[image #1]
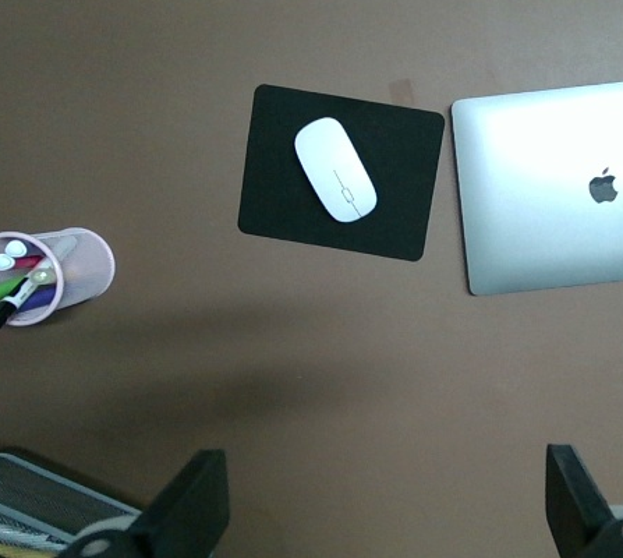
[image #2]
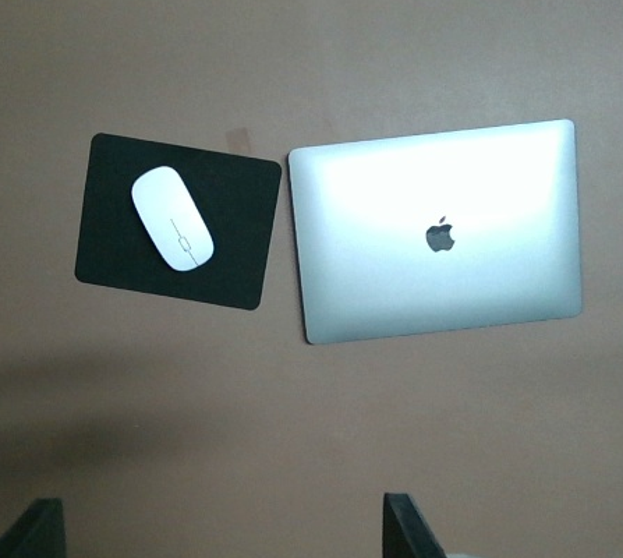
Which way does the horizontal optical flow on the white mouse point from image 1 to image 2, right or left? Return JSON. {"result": "left"}
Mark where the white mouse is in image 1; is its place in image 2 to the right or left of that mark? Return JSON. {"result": "left"}
